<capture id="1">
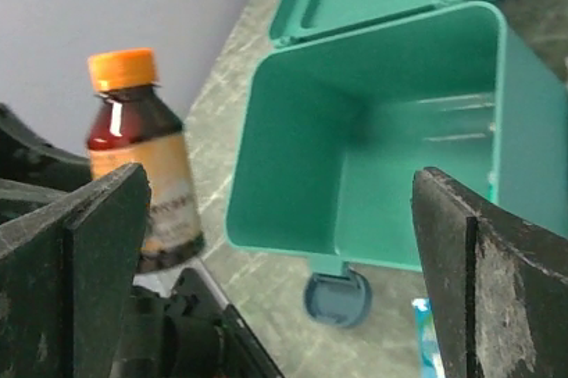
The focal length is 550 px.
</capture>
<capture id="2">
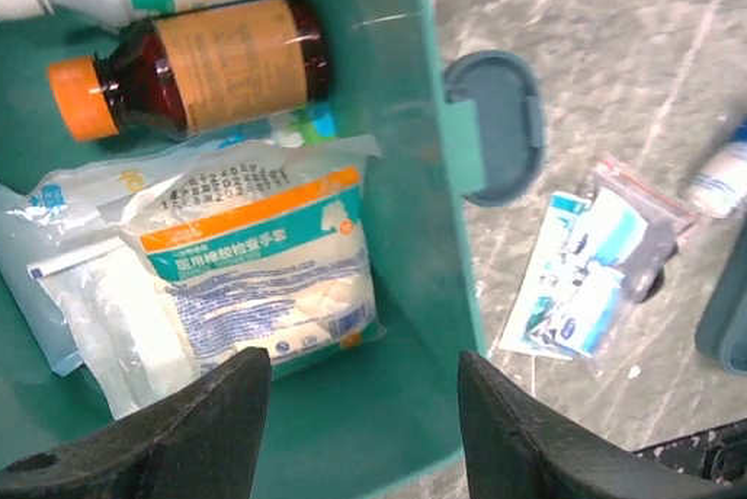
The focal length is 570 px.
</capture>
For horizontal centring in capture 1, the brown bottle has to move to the right.
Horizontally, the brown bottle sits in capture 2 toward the left.
